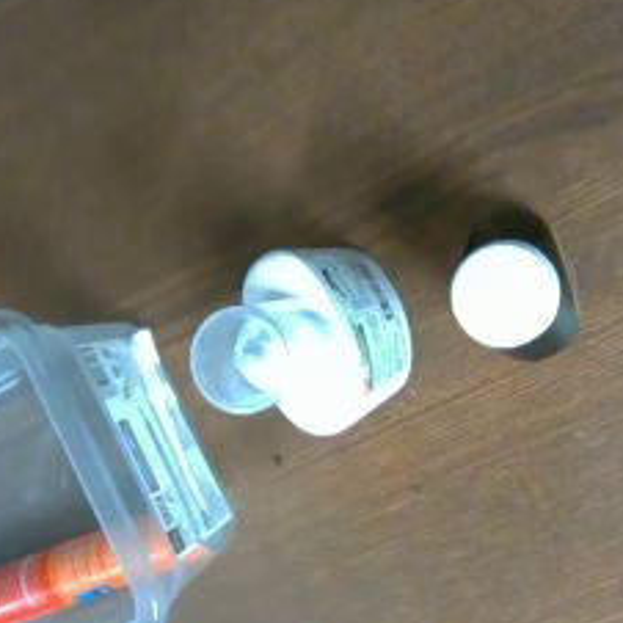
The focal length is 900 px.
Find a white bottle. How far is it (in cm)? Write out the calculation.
Location: (304, 351)
Opposite edges: (300, 252), (300, 425)
Apparent size = 425 − 252 = 173 px
Physical size ≈ 5.5 cm
Depth = focal length × physical size ÷ apparent size = 900 × 5.5 ÷ 173 = 28.6 cm
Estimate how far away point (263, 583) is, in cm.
40.0
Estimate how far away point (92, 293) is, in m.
0.412
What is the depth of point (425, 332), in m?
0.372
